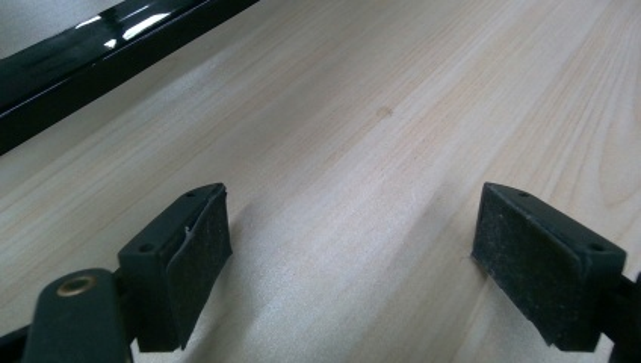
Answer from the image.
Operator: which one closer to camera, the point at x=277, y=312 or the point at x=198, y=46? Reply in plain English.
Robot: the point at x=277, y=312
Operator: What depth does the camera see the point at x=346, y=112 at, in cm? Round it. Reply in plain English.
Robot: Depth: 13 cm.
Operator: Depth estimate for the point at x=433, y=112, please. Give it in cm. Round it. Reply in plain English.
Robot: Looks like 13 cm.
